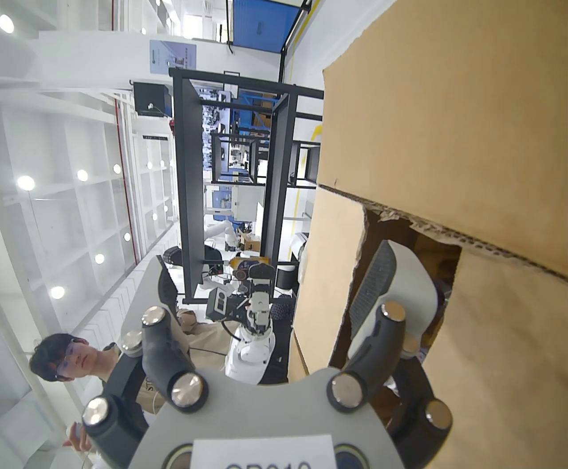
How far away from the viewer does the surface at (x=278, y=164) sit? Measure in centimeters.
80.1 centimeters from the camera.
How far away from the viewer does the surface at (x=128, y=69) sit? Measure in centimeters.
277.9 centimeters from the camera.
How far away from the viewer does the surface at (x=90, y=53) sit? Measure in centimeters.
263.2 centimeters from the camera.
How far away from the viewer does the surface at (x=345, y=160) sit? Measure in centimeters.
19.1 centimeters from the camera.
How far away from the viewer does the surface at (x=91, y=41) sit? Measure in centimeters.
258.1 centimeters from the camera.
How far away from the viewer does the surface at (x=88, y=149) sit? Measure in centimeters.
391.8 centimeters from the camera.
